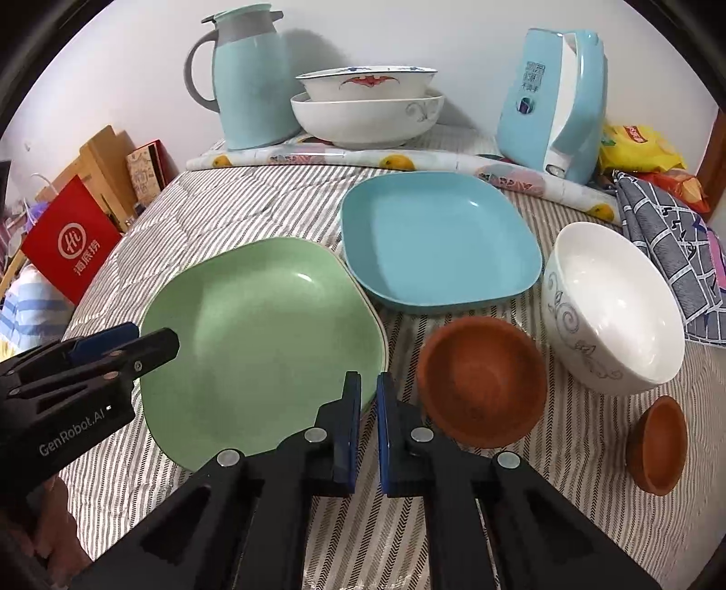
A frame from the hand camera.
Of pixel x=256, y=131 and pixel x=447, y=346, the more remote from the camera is pixel x=256, y=131.
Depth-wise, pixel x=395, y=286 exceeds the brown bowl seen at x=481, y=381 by 4.4 cm.
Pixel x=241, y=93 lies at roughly 26.8 cm from the camera.
